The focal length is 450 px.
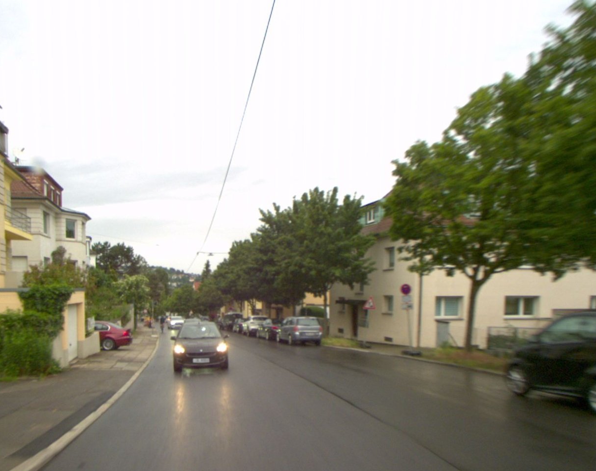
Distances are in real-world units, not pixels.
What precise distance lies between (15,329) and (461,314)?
2315cm

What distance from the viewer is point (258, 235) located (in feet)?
117

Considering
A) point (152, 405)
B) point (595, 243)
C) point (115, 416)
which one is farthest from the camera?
point (595, 243)

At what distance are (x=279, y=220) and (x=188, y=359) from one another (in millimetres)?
22402

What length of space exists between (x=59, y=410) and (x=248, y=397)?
145 inches

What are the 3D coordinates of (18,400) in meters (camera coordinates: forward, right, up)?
(7.87, -5.68, -3.26)

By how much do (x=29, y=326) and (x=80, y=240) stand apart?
22.4m

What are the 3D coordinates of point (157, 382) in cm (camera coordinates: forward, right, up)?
(1091, -374, -379)

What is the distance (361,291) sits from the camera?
32388 millimetres

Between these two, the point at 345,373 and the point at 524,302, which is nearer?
the point at 345,373

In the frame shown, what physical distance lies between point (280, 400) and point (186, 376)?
4.68m

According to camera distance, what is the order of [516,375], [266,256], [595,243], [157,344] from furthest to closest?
[266,256] > [157,344] > [595,243] > [516,375]

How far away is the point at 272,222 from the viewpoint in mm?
35044

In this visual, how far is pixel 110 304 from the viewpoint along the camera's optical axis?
3342 cm

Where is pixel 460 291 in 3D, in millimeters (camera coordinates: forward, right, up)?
(26707, 8742, -3274)

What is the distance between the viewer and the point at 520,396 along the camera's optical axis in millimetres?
8462

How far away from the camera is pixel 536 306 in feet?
94.2

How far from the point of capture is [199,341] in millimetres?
13139

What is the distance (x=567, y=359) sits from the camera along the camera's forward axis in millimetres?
7485

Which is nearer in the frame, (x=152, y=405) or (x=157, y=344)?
(x=152, y=405)

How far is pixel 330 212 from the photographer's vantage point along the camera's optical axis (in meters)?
27.8

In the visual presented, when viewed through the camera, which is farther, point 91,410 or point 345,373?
point 345,373

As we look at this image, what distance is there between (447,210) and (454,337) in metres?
13.7
